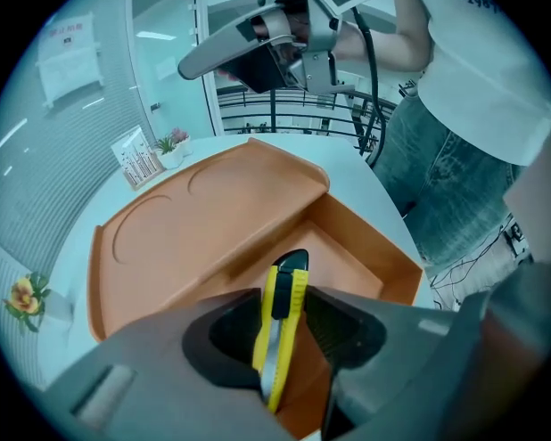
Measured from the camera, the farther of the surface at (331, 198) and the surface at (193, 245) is the surface at (331, 198).
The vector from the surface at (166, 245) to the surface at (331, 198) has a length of 6.0 inches.
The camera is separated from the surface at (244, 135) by 15.8 inches.
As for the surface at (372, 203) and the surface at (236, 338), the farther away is the surface at (372, 203).
